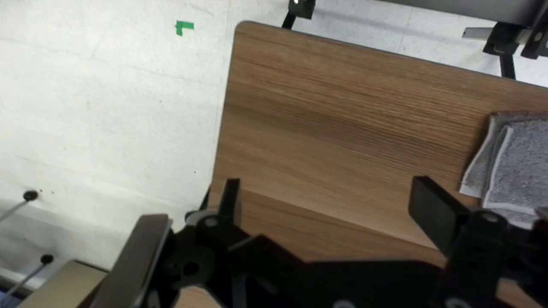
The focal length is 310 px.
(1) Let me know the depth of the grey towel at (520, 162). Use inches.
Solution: I'd say 18.4 inches.
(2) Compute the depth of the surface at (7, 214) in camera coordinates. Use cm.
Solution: Looks like 203.7 centimeters.
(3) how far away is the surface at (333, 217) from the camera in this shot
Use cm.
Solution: Roughly 60.0 centimeters.
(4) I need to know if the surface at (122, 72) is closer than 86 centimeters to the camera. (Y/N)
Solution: N
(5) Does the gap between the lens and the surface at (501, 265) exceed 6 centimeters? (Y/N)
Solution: Y
